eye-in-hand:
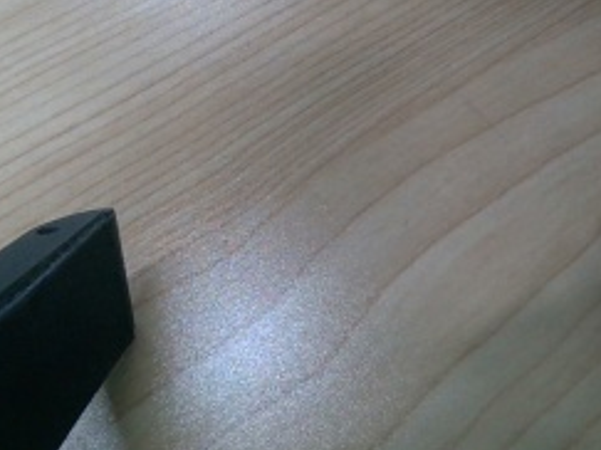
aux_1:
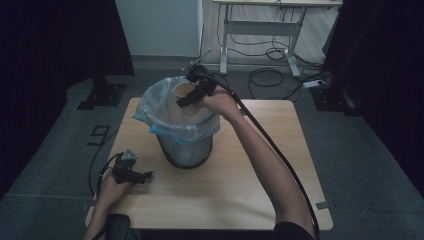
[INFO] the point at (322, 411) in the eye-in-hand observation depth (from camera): 9.2 cm
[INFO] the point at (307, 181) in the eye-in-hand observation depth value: 11.1 cm
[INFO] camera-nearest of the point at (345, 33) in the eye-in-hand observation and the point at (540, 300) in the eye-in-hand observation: the point at (540, 300) in the eye-in-hand observation
